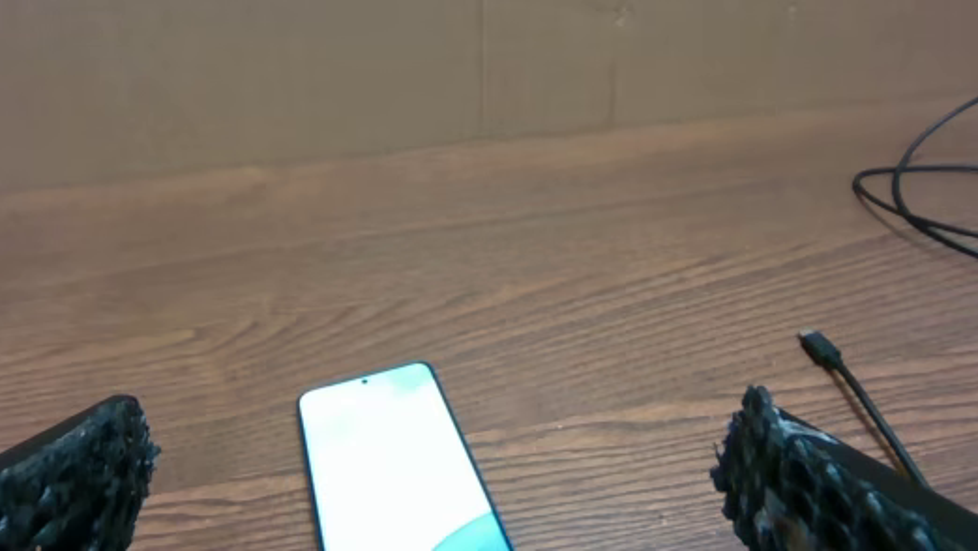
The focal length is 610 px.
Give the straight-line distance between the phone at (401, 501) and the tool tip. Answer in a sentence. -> Right now, the phone at (401, 501) is 0.200 meters from the gripper tips.
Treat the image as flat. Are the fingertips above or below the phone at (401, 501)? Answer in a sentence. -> The fingertips appear above the phone at (401, 501) in the image.
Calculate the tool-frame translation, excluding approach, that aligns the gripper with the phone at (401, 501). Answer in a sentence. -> To center the phone at (401, 501) on the tool axis, the gripper moves 0.020 meters to the left and 0.162 meters down.
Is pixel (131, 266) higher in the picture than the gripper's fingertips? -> Yes.
